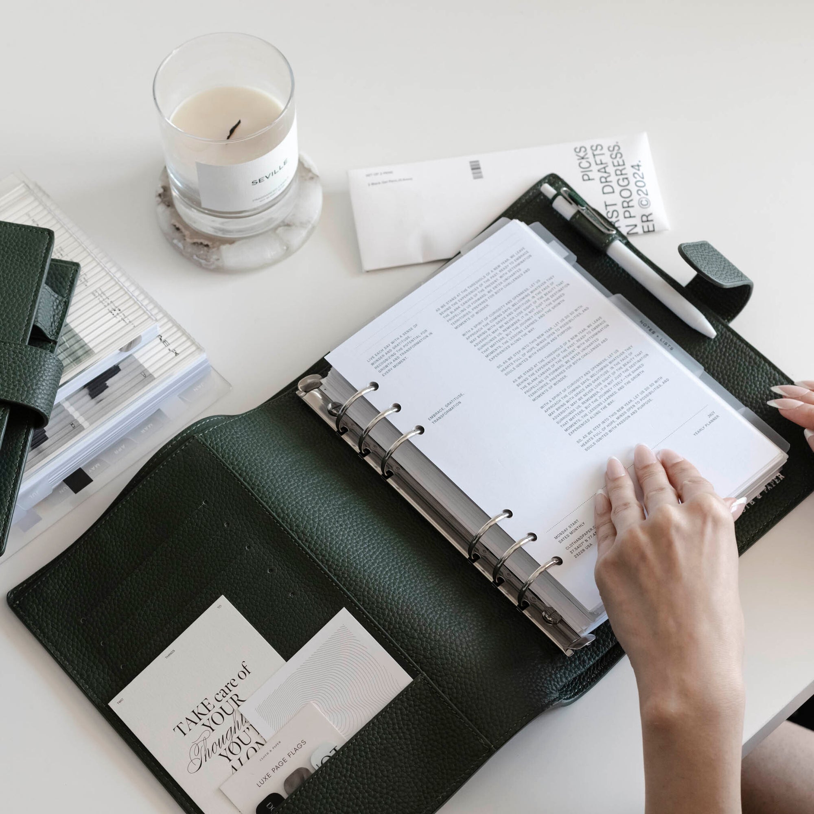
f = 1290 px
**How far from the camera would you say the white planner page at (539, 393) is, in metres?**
0.722 metres

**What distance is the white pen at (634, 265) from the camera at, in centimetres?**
76.5 centimetres

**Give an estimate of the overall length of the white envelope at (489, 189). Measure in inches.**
7.5 inches

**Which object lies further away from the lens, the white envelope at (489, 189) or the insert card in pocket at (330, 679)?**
the white envelope

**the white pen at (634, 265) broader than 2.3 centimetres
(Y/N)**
N

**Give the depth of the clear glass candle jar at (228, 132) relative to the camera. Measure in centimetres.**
72.4 centimetres

